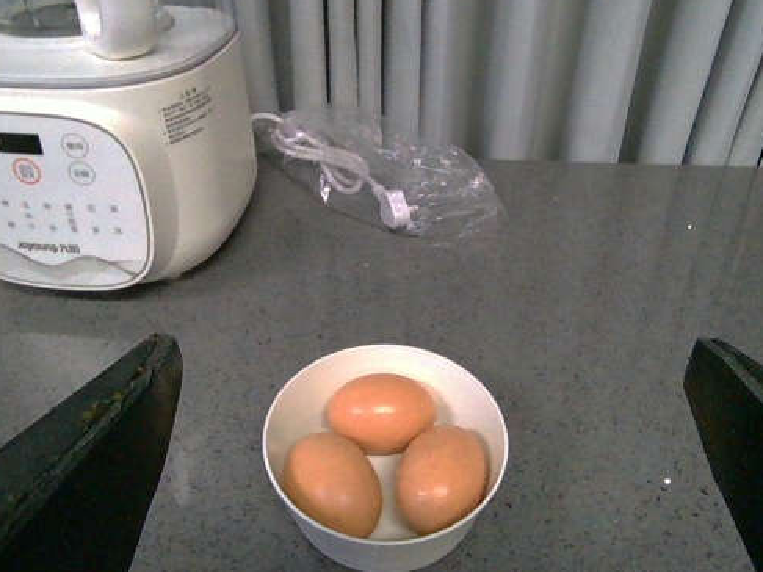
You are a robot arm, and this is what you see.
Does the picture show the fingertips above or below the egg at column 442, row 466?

Above.

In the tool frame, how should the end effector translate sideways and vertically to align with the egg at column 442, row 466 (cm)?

Right by 2.4 centimeters, then down by 17.4 centimeters.

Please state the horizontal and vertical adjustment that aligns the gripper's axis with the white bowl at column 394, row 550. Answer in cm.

Right by 0.1 centimeters, then down by 18.4 centimeters.

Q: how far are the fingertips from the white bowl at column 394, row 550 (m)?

0.200 meters.

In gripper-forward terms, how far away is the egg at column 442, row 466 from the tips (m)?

0.115 meters.

